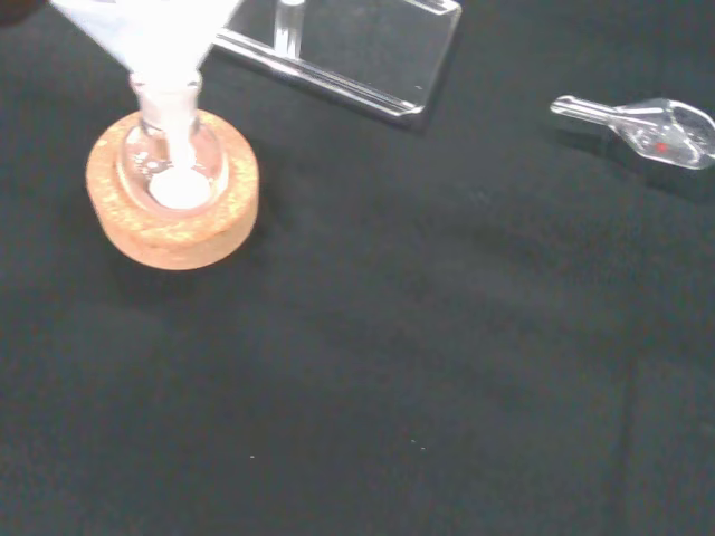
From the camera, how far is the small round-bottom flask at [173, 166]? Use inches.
12.4 inches.
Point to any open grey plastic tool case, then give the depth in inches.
I'd need a view that shows the open grey plastic tool case, and this one doesn't.
